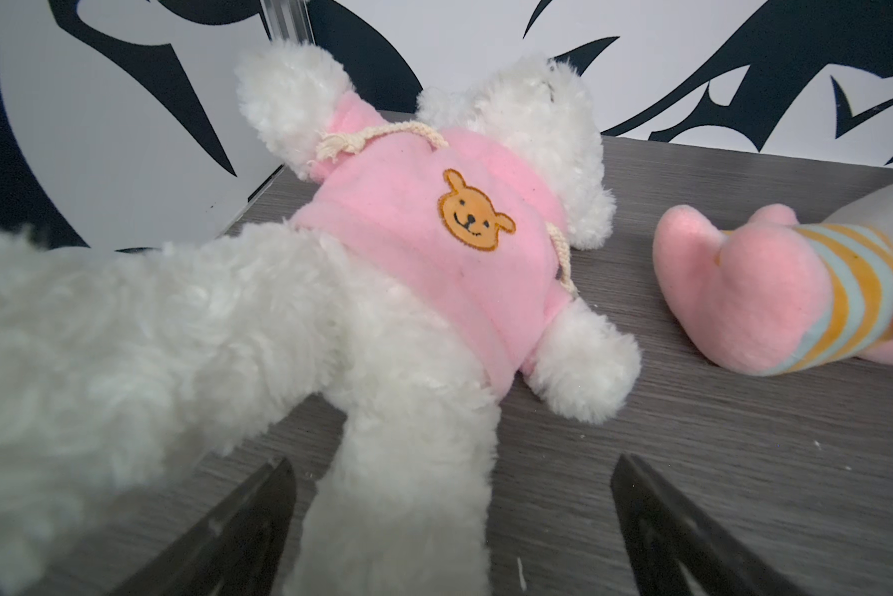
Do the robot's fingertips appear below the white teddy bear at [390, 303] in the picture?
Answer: yes
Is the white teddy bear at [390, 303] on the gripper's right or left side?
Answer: left
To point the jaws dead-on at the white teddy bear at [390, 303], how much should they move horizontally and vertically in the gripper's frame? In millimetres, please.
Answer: left 19 / up 33
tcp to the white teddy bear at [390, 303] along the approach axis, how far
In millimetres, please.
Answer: 35
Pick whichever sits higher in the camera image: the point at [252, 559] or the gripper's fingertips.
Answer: the gripper's fingertips
